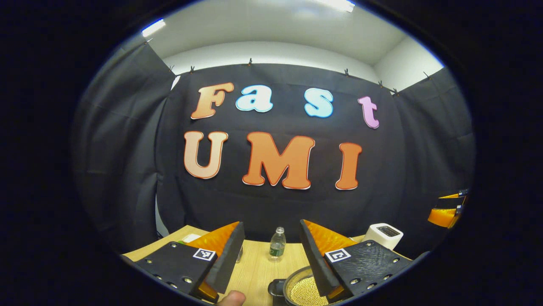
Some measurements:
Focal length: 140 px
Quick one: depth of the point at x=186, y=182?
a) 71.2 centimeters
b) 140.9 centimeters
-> a)
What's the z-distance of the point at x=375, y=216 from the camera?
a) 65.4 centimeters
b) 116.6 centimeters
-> a)
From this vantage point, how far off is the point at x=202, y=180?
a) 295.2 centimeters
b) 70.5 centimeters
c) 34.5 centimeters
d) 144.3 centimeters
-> b)
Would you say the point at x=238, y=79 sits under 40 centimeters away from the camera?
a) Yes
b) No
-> b)
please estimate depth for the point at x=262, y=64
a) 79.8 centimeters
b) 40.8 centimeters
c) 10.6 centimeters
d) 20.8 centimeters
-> a)
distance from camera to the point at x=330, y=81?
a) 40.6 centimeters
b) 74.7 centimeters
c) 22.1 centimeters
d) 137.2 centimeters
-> b)
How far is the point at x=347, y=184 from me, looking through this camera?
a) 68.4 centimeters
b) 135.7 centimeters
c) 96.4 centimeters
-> a)
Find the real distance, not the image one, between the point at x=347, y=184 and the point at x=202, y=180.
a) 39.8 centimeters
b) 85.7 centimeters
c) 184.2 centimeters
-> b)
